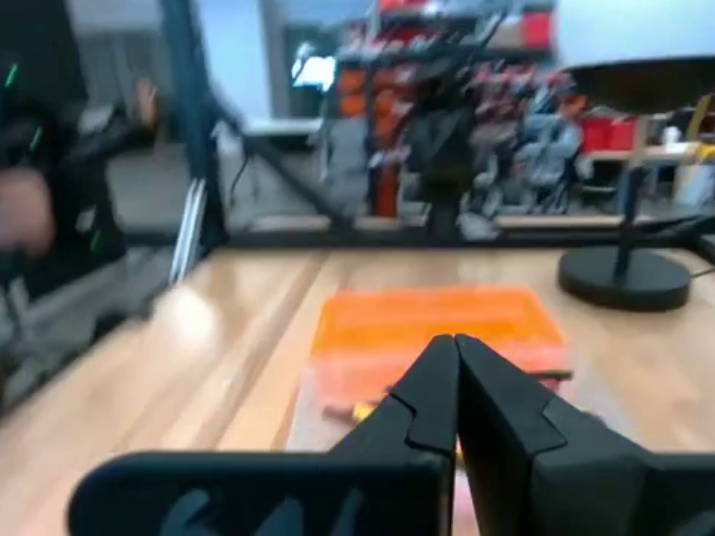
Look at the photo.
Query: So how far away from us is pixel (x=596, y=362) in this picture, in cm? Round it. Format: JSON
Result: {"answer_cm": 42}
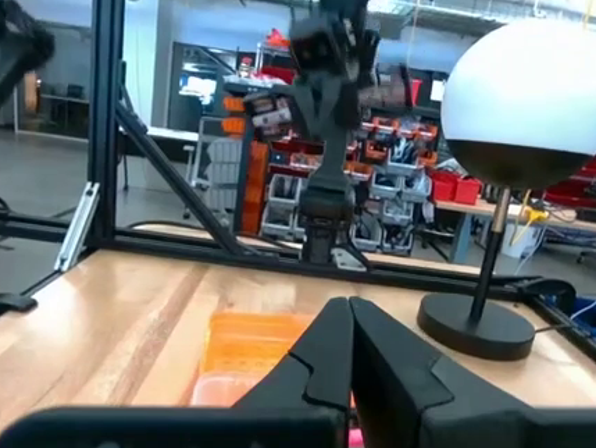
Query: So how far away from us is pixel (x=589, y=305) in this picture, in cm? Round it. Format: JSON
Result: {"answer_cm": 245}
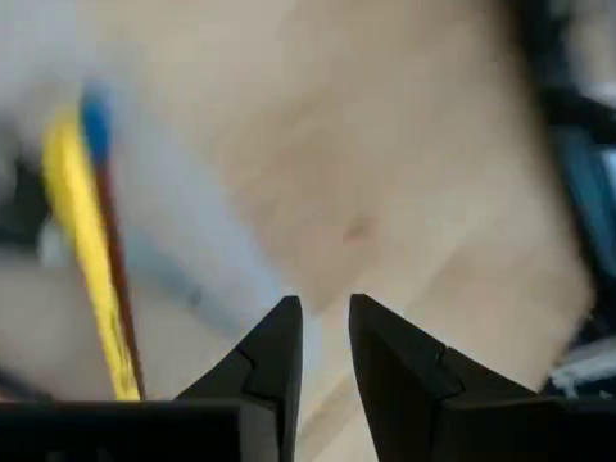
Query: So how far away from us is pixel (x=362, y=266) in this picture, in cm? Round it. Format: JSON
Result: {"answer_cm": 25}
